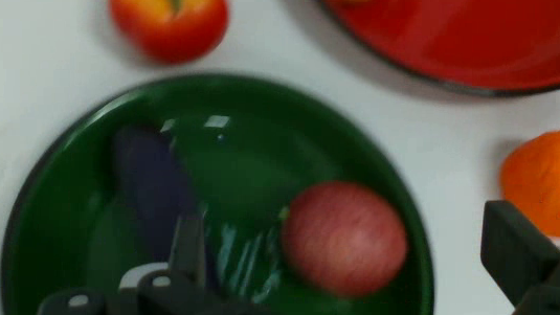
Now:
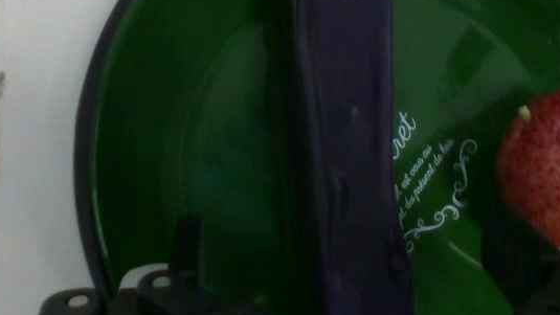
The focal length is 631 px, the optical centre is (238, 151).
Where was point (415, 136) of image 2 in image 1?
[237, 236]
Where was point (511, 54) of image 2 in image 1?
[280, 162]
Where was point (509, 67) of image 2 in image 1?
[282, 170]
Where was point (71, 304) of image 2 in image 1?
on the gripper
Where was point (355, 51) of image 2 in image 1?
[166, 212]
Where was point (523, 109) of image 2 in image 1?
[283, 207]
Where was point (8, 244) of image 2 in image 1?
out of view
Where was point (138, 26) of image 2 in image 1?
[26, 243]
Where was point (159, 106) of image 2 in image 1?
[58, 285]
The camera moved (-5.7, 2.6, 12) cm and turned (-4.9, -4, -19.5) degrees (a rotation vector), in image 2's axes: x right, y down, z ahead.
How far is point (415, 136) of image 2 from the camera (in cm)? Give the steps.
In image 1: (237, 236)
Lens distortion: small
Corrected for the turn = (237, 236) rotated by (4.9, 4, 19.5) degrees = (261, 185)
Disparity in x = 261 − 415 = -154 px
Pixels from centre = 261 − 238 = 23 px
Depth = (focal length × move right − pixels from centre × move ahead) / disparity = (631 × (-5.7) − 23 × 12) / (-154) = (-3596.7 − 276) / (-154) = -3872.7 / (-154) = 25.1 cm
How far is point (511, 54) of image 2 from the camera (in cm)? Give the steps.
In image 1: (280, 162)
Lens distortion: small
Corrected for the turn = (280, 162) rotated by (4.9, 4, 19.5) degrees = (327, 130)
Disparity in x = 327 − 511 = -184 px
Pixels from centre = 327 − 238 = 89 px
Depth = (focal length × move right − pixels from centre × move ahead) / disparity = (631 × (-5.7) − 89 × 12) / (-184) = (-3596.7 − 1068) / (-184) = -4664.7 / (-184) = 25.4 cm
